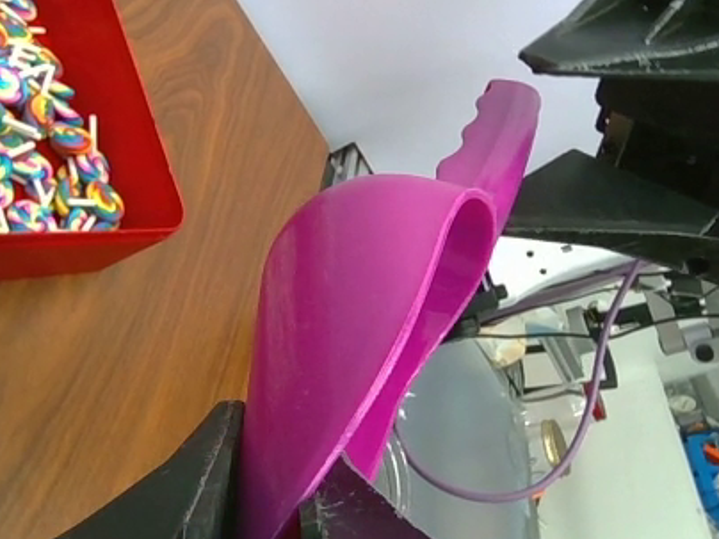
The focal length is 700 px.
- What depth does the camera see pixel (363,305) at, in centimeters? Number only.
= 12.3
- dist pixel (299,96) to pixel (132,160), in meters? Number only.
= 0.484
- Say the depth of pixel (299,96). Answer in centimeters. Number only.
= 86.4
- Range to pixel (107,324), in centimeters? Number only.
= 39.2
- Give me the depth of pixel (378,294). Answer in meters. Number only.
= 0.124
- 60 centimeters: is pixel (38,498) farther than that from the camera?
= no
